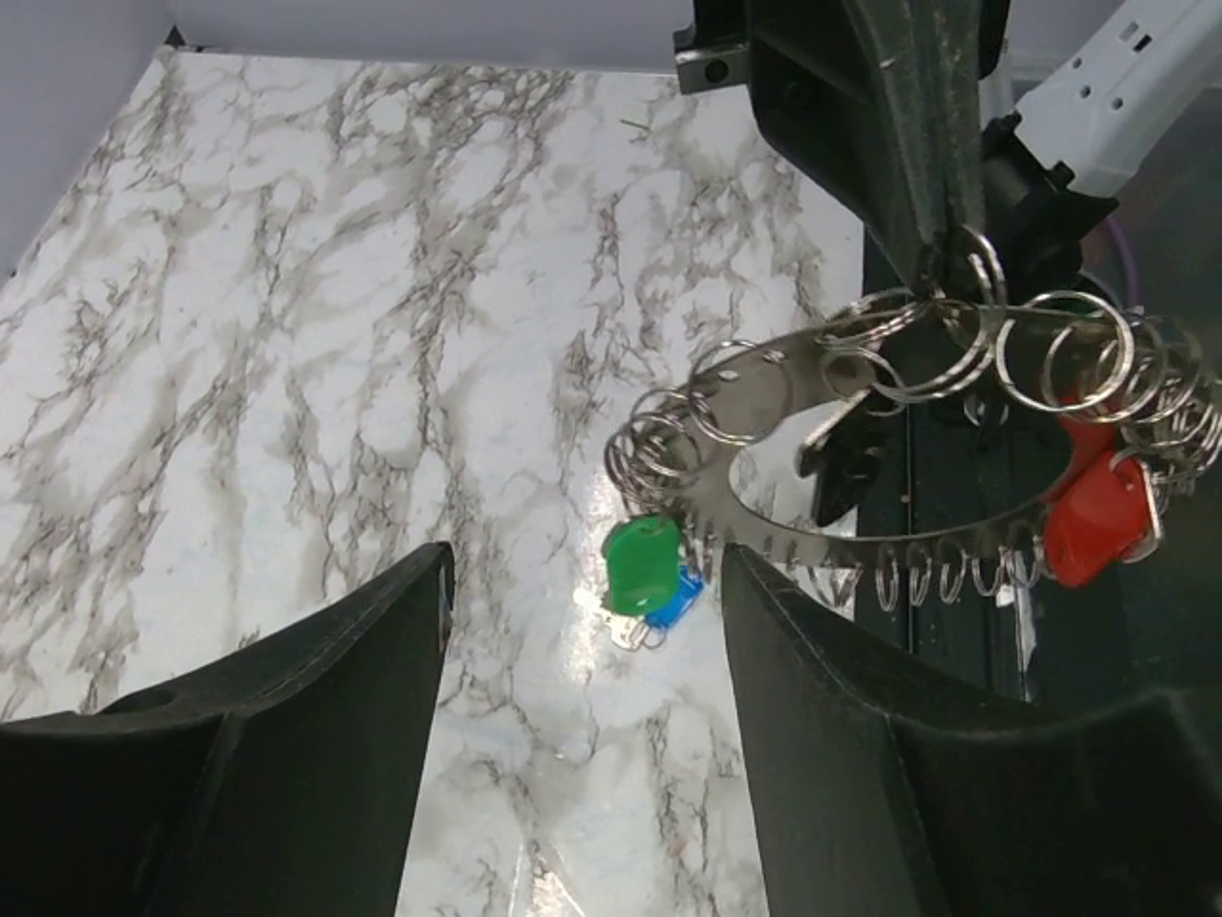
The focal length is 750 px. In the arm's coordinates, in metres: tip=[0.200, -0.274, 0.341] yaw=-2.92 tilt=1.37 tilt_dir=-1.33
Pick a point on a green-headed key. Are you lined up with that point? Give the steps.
Green-headed key: at (640, 562)
Going straight down, the gripper lands at: (652, 765)
Error right in the picture ~ 0.008 m
Error up in the picture ~ 0.020 m
Picture right, in the arm's axes = (cos(yaw), sin(yaw)) = (cos(-2.92), sin(-2.92)) = (-0.976, -0.220)
Picture up, in the arm's axes = (-sin(yaw), cos(yaw)) = (0.220, -0.976)
Move = error right * picture right + error up * picture up = 0.008 * (-0.976, -0.220) + 0.020 * (0.220, -0.976) = (-0.003, -0.021) m
Target = tip + move = (0.200, -0.274) + (-0.003, -0.021) = (0.197, -0.295) m
Length of the move = sqrt((-0.003)**2 + (-0.021)**2) = 0.021 m
Lined up (within 0.02 m)? 0.021 >= 0.02, so no
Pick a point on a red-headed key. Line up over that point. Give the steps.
Red-headed key: at (1098, 520)
Going straight down, the gripper lands at: (652, 765)
Error right in the picture ~ 0.119 m
Error up in the picture ~ 0.018 m
Picture right, in the arm's axes = (cos(yaw), sin(yaw)) = (cos(-2.92), sin(-2.92)) = (-0.976, -0.220)
Picture up, in the arm's axes = (-sin(yaw), cos(yaw)) = (0.220, -0.976)
Move = error right * picture right + error up * picture up = 0.119 * (-0.976, -0.220) + 0.018 * (0.220, -0.976) = (-0.112, -0.044) m
Target = tip + move = (0.200, -0.274) + (-0.112, -0.044) = (0.088, -0.318) m
Length of the move = sqrt((-0.112)**2 + (-0.044)**2) = 0.120 m
Lined up before moving (within 0.02 m)? 0.120 >= 0.02, so no
